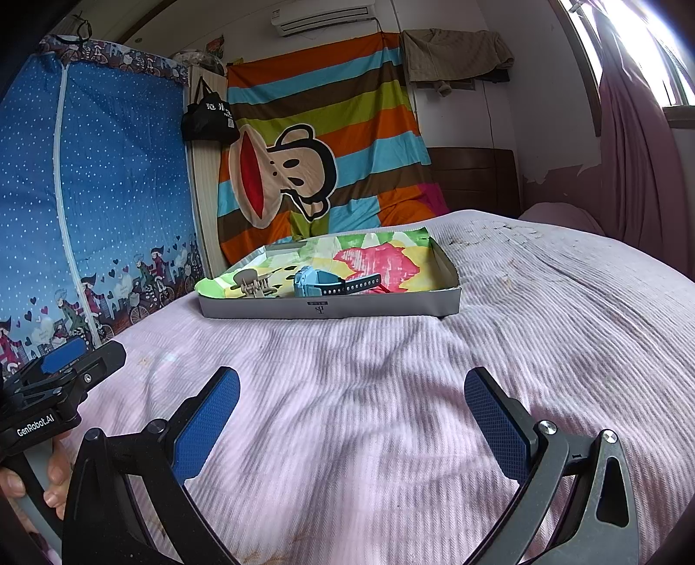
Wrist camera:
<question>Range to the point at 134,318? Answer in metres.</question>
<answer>It's 0.753 metres away.</answer>
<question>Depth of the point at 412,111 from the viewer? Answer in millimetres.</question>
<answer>Approximately 1424 millimetres.</answer>
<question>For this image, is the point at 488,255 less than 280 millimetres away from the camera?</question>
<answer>no</answer>
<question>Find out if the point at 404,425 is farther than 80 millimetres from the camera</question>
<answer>yes</answer>
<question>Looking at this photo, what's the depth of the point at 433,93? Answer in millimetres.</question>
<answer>It's 1382 millimetres away.</answer>
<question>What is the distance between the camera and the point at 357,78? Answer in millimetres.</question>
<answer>Depth: 1369 millimetres.</answer>
